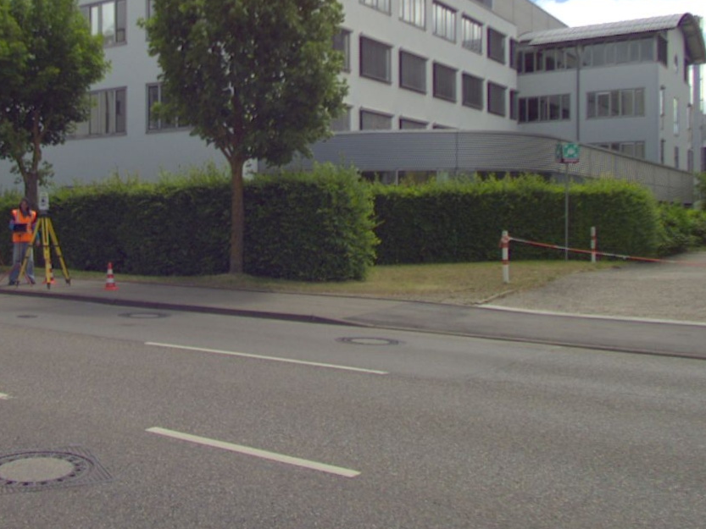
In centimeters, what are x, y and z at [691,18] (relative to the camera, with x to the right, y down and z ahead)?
(2481, -1825, 6998)

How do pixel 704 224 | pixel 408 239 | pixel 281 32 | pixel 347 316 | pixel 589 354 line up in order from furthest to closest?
pixel 704 224 → pixel 408 239 → pixel 281 32 → pixel 347 316 → pixel 589 354

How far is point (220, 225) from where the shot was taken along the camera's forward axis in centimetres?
1871

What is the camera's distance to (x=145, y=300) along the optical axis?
47.0 feet

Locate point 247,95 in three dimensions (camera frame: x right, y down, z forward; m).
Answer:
(-1.98, -3.15, 16.00)

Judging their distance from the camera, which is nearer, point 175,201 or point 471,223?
point 175,201

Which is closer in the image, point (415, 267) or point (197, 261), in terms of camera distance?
point (197, 261)

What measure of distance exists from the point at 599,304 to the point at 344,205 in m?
5.20

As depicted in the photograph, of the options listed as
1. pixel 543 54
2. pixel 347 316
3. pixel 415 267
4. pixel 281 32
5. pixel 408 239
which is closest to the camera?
pixel 347 316

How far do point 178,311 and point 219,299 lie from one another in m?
1.16

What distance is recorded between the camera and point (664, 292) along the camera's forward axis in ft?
54.5

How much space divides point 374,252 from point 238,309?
5.61 metres

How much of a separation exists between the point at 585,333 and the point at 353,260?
21.7ft

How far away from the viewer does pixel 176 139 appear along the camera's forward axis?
31.9 metres

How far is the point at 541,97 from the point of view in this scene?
2664 inches

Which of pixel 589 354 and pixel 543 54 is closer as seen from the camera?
pixel 589 354

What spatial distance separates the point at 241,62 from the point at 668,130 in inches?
2251

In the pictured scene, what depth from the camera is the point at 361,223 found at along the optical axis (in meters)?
17.9

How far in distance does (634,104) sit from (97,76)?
189 ft

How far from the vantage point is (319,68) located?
15.7 m

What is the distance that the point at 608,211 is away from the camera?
1024 inches

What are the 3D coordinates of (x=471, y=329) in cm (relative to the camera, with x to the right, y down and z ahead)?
(147, 81, 1180)

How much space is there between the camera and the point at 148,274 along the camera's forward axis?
67.8 ft
